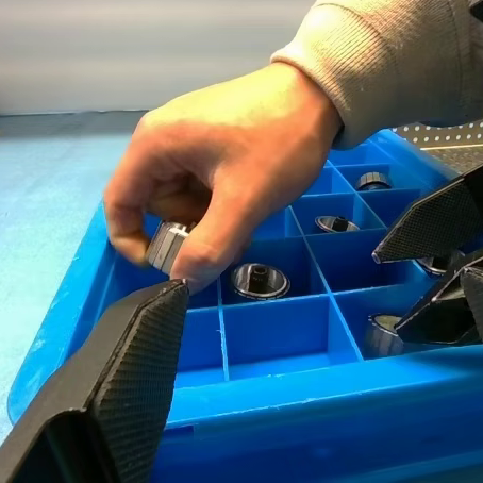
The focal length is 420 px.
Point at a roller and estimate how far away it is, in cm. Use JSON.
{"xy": [168, 245], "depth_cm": 19.3}
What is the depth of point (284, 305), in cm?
19.8
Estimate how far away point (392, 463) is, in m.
0.152
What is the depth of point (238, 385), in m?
0.124
